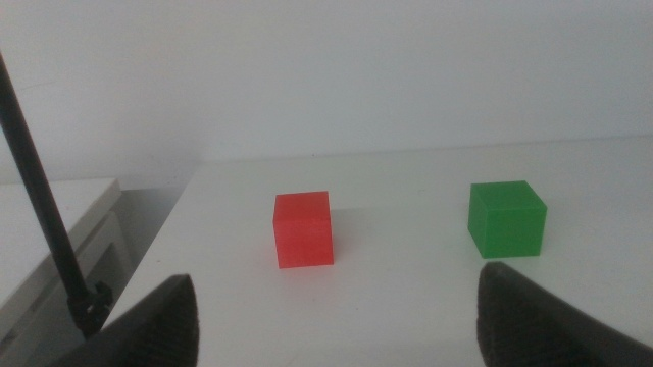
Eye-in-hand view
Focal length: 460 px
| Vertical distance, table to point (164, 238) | 0.0 centimeters |
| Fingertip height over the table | 16.6 centimeters |
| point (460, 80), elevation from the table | 8.6 centimeters |
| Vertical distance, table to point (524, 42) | 12.7 centimeters |
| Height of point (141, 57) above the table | 14.9 centimeters |
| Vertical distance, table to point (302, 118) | 5.3 centimeters |
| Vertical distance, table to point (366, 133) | 2.4 centimeters |
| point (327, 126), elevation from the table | 3.9 centimeters |
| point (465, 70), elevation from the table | 9.8 centimeters |
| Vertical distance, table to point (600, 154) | 0.0 centimeters |
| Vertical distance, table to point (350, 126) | 3.7 centimeters |
